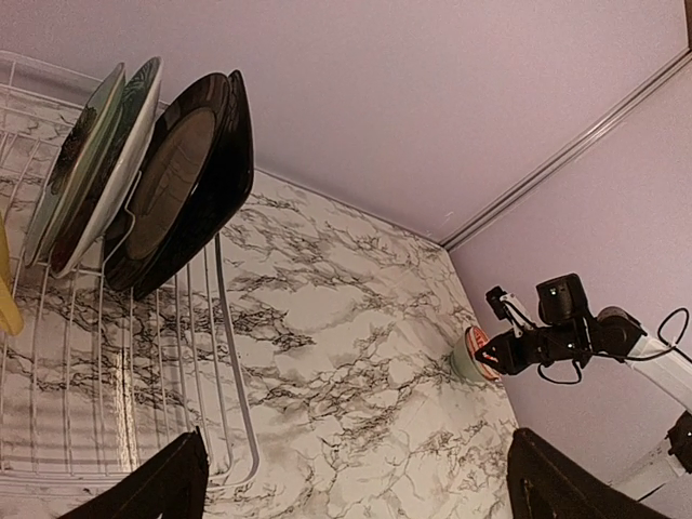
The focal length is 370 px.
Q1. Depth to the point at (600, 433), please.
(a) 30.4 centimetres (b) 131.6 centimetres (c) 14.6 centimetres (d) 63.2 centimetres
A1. (d) 63.2 centimetres

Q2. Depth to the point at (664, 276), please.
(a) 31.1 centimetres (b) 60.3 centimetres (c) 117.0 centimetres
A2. (b) 60.3 centimetres

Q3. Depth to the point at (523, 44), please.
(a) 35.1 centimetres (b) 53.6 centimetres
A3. (b) 53.6 centimetres

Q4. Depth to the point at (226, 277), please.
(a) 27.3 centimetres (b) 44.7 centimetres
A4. (b) 44.7 centimetres

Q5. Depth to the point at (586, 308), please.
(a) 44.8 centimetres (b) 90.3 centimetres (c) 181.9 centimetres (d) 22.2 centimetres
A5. (a) 44.8 centimetres

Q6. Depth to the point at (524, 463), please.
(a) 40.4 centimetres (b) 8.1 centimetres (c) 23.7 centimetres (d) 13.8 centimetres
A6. (b) 8.1 centimetres

